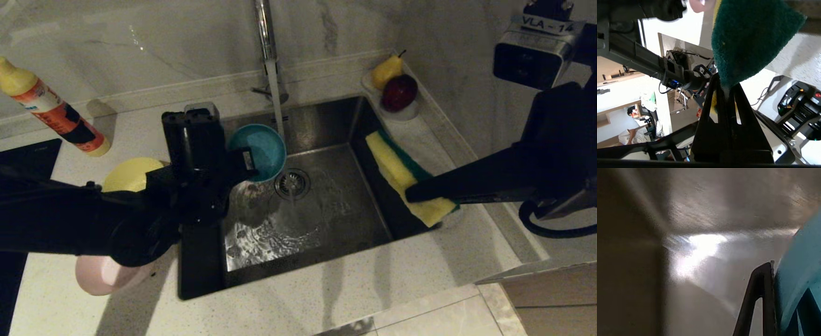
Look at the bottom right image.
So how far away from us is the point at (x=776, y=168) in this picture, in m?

0.304 meters

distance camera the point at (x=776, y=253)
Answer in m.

0.405 meters

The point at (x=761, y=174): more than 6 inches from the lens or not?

Yep

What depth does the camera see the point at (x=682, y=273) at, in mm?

406 millimeters

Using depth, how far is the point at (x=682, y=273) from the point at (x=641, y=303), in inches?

3.7 inches

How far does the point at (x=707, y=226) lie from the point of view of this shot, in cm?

40.2 centimeters

